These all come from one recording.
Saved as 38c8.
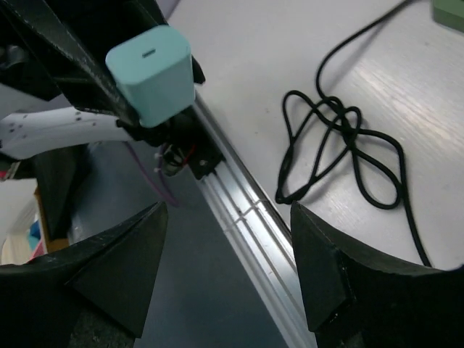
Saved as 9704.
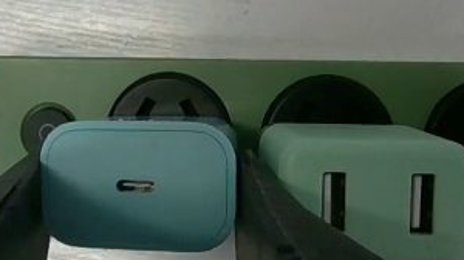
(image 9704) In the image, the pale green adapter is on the right.
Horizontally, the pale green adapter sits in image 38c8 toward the left.
